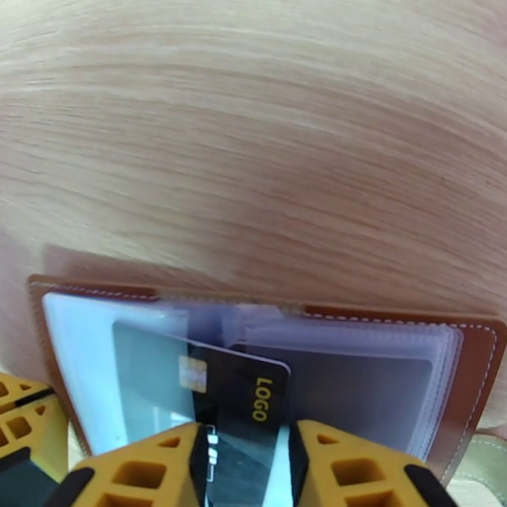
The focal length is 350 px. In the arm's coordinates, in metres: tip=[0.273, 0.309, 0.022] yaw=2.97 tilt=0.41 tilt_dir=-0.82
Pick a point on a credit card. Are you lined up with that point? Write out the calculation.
Credit card: at (253, 391)
Where the gripper would land: (255, 428)
Gap right in the image ≈ -0.001 m
Gap up in the image ≈ 0.013 m
Image right, in the arm's axes = (cos(yaw), sin(yaw)) = (cos(2.97), sin(2.97)) = (-0.985, 0.171)
Image up, in the arm's axes = (-sin(yaw), cos(yaw)) = (-0.171, -0.985)
Move = gap right × image right + gap up × image up = -0.001 × (-0.985, 0.171) + 0.013 × (-0.171, -0.985) = (-0.001, -0.013) m
Target = tip + move = (0.273, 0.309) + (-0.001, -0.013) = (0.272, 0.296) m
Length of the move = √((-0.001)² + (-0.013)²) = 0.013 m
Lined up (within 0.02 m)? 0.013 < 0.02, so yes
